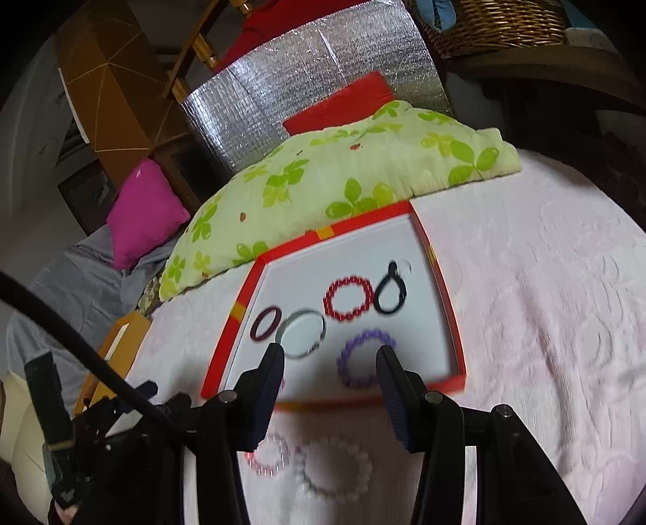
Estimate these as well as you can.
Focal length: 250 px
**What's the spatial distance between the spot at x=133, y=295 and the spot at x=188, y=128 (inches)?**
Approximately 31.6 in.

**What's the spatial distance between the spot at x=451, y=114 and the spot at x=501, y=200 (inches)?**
Approximately 25.6 in.

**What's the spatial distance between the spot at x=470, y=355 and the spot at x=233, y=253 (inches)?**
Approximately 17.8 in.

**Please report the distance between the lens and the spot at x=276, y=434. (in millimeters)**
Approximately 200 mm.

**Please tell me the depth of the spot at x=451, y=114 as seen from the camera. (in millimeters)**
Approximately 666 mm.

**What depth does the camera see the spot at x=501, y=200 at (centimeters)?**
Approximately 29.3 cm.

